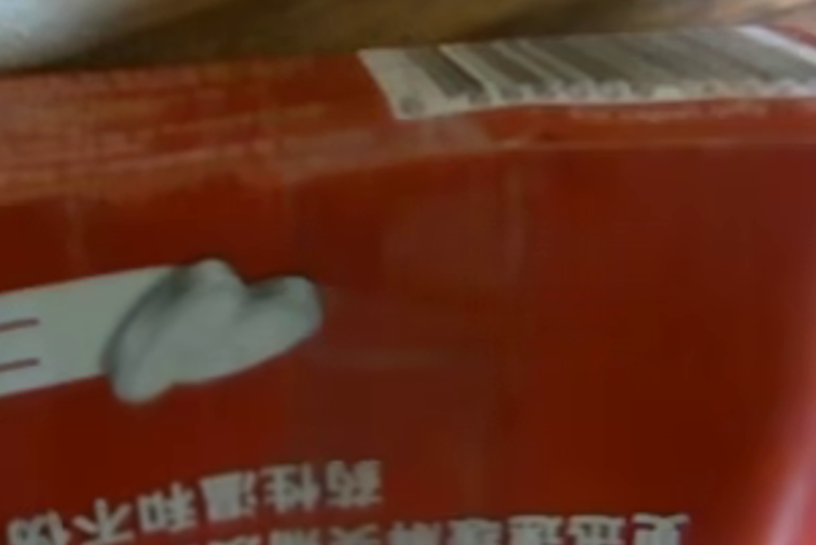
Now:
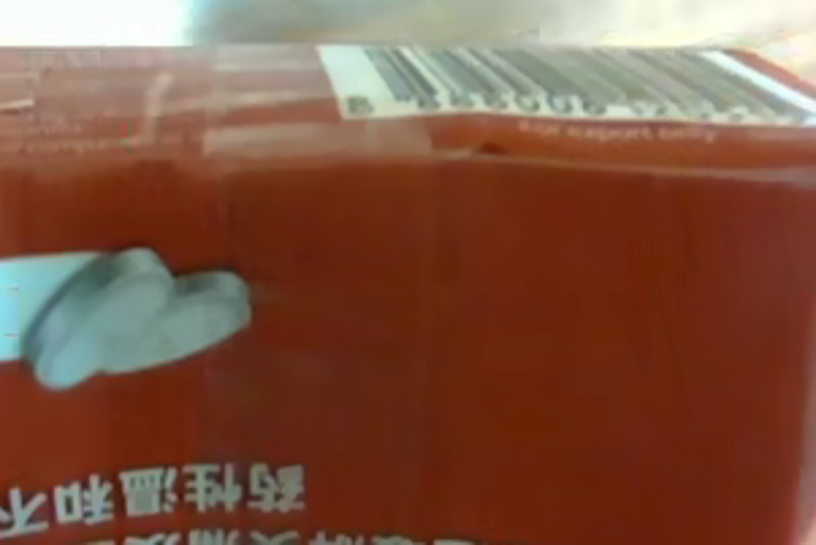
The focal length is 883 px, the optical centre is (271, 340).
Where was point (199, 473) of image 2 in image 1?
moved
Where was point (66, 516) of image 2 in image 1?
moved
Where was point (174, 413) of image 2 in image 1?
moved
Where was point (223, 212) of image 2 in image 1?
moved
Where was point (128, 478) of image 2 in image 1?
moved
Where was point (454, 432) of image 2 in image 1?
moved
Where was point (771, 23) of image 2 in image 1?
out of view
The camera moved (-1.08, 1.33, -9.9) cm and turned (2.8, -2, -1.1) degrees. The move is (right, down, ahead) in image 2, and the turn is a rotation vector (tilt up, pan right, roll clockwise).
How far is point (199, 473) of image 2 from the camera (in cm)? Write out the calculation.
Match in image 1: it moved, so can't triangulate
Estimated depth: about 5.6 cm
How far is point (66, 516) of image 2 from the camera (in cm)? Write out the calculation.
Match in image 1: it moved, so can't triangulate
Estimated depth: about 5.6 cm
